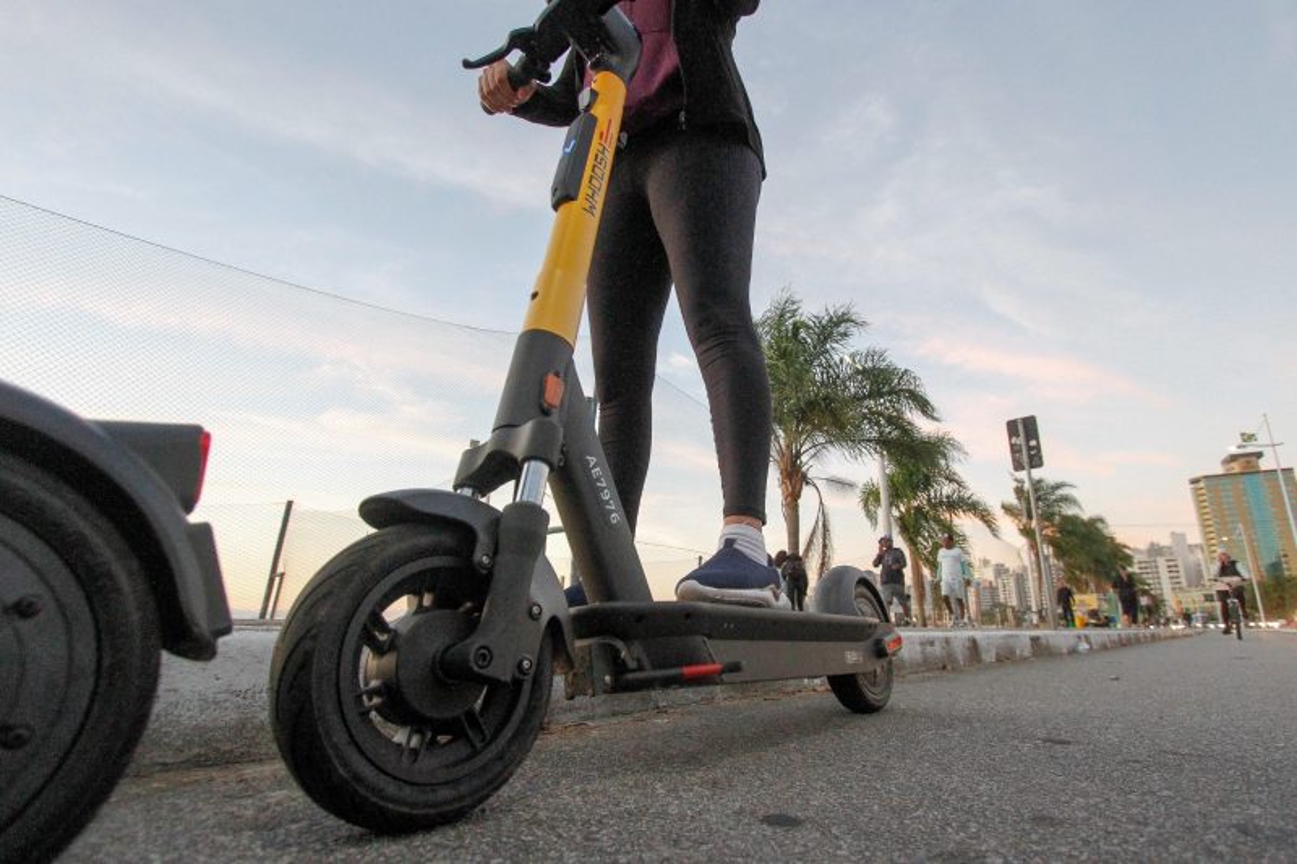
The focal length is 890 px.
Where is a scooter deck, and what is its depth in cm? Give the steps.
Position in the image: (725, 644)
Edges: (576, 637), (897, 644)
Span in pixels = √((897 − 576)² + (644 − 637)²) = 321 px
Real span ≈ 41.7 cm
Depth = focal length × real span / span in pixels = 890 × 41.7 / 321 = 115.6 cm
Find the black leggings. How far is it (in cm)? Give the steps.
Position in the image: (709, 274)
Edges: (673, 132), (725, 514)
Span in pixels = √((725 − 673)² + (514 − 132)²) = 386 px
Real span ≈ 60.7 cm
Depth = focal length × real span / span in pixels = 890 × 60.7 / 386 = 140.0 cm
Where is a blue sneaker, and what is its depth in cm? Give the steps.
Position in the image: (735, 582)
Edges: (681, 579), (782, 587)
Span in pixels = √((782 − 681)² + (587 − 579)²) = 101 px
Real span ≈ 14.3 cm
Depth = focal length × real span / span in pixels = 890 × 14.3 / 101 = 126.0 cm
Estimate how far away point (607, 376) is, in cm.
147.6
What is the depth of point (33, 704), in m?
0.624
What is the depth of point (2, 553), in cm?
62.5
